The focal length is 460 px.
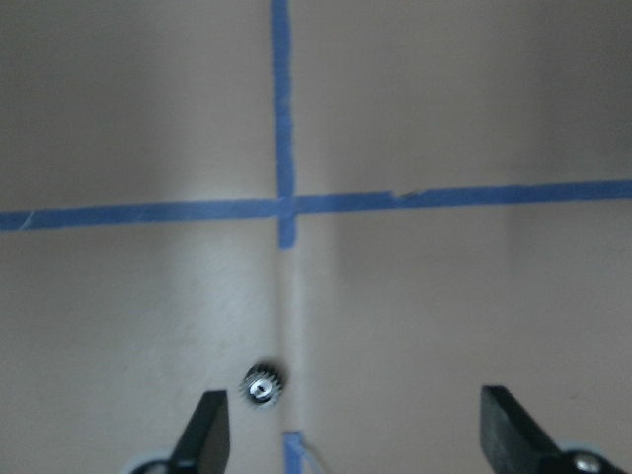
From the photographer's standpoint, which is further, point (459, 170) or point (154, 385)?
point (154, 385)

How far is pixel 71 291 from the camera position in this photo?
24.9cm

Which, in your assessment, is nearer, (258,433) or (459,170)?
(459,170)

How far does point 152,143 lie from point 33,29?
0.083 metres

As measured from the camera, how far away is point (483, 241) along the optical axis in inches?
9.39

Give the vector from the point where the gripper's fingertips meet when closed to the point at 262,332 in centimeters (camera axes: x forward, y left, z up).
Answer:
(8.9, 4.2, 0.6)

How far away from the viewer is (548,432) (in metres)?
0.251

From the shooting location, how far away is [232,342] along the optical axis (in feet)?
0.820

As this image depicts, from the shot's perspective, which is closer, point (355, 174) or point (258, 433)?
point (355, 174)

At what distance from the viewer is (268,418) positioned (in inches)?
10.04

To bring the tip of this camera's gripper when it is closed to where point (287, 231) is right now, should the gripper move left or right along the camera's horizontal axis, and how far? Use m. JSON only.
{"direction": "left", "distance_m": 0.028}

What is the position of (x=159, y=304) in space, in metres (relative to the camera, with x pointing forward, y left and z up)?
(0.249, 0.086, -0.037)

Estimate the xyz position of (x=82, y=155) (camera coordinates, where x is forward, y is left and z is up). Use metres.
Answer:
(0.239, 0.123, 0.043)

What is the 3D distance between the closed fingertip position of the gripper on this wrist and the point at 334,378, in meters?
0.093

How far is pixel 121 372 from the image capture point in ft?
0.835

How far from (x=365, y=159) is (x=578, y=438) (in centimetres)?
19.3

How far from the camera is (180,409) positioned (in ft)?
0.840

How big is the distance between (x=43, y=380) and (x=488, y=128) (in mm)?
276

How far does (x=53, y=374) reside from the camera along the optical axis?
0.840 ft

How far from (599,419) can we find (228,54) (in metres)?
0.276

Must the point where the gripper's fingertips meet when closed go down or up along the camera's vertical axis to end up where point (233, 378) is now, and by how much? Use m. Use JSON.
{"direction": "down", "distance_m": 0.020}

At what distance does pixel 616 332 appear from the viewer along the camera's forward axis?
9.55 inches

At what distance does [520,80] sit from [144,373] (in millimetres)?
251

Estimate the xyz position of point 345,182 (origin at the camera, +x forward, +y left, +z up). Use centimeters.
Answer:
(23.7, -1.4, 2.8)

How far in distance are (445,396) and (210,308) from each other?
136 mm
